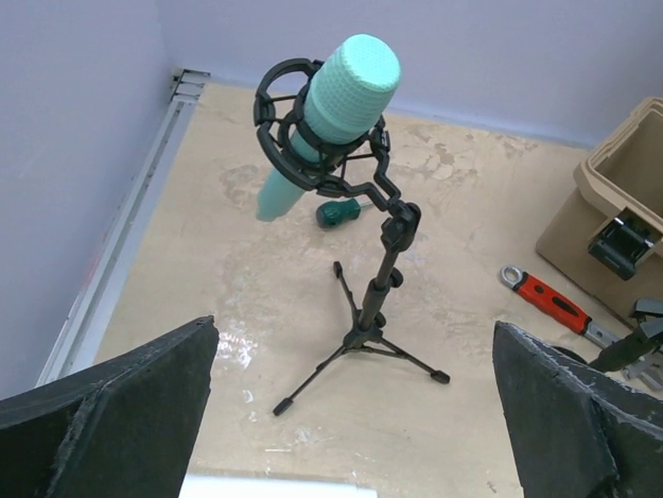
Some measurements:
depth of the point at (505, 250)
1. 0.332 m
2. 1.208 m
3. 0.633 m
3
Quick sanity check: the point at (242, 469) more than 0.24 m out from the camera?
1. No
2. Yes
2
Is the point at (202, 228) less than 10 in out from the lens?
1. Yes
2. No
2
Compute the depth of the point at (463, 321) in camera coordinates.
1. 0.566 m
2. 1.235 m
1
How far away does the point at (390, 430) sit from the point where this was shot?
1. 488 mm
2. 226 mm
1
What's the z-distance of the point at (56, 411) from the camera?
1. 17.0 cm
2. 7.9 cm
2
